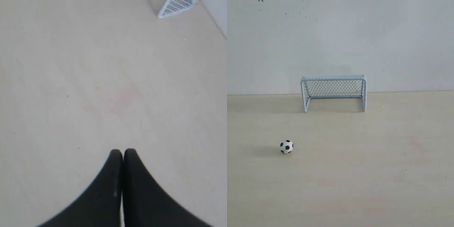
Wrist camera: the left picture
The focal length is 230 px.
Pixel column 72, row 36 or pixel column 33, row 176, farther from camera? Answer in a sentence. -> The more distant is pixel column 72, row 36.
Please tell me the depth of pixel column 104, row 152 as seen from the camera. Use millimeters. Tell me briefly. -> Close to 369 mm.
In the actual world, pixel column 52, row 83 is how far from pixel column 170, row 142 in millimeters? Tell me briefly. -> approx 221 mm
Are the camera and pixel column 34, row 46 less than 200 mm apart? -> no
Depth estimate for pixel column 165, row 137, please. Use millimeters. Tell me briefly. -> Close to 395 mm.
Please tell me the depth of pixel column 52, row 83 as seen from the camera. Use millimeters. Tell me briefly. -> Roughly 388 mm.
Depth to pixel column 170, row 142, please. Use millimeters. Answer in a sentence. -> I'd say 394 mm.
